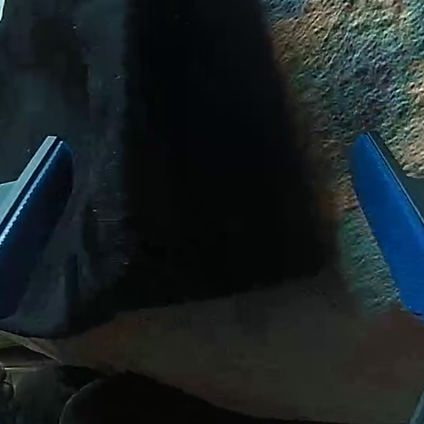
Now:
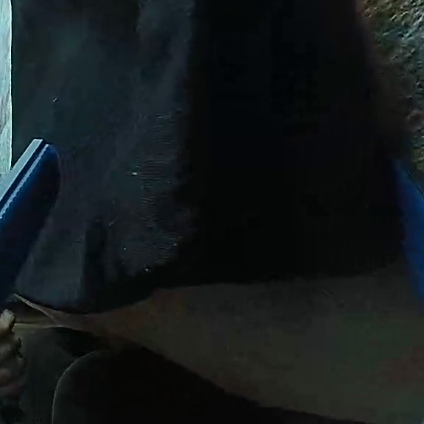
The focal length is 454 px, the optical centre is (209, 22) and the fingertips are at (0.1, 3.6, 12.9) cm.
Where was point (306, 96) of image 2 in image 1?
[238, 132]
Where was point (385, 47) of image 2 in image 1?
[300, 87]
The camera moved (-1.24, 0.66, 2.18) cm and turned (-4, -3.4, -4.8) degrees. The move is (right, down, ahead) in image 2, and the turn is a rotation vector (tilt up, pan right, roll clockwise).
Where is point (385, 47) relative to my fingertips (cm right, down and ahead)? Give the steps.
Match in image 1: (300, 87)
Lens distortion: too large to triangulate
Depth ≈ 11.8 cm
Right of the camera ≈ 4.8 cm
Down from the camera ≈ 0.7 cm
From the fingertips = (right, down, depth) - fingertips = (4.8, 0.7, 11.8) - (0.1, 3.6, 12.9) = (4.7, -2.9, -1.1) cm
Would the fingertips close on that exact spot? no
